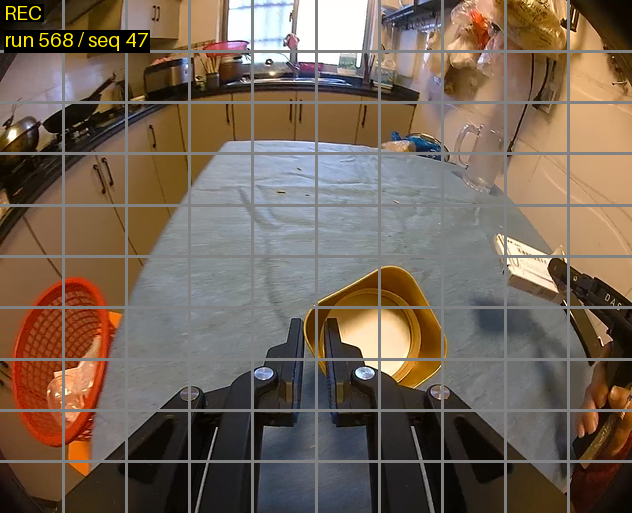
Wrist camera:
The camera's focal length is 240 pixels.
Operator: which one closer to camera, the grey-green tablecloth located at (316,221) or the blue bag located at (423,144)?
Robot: the grey-green tablecloth
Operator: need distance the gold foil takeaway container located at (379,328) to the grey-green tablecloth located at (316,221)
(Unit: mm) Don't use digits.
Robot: one hundred ninety-two millimetres
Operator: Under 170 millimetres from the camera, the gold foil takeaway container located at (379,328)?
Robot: yes
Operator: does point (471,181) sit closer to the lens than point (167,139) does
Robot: yes
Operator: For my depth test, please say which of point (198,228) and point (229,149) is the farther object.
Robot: point (229,149)
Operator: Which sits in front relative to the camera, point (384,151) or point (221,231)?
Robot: point (221,231)
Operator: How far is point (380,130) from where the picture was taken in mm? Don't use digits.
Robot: one thousand two hundred seventy-four millimetres
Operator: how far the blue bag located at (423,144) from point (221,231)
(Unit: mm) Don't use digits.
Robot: eight hundred eighty-four millimetres
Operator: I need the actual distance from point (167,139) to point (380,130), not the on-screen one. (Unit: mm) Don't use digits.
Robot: one thousand two hundred fifty-four millimetres
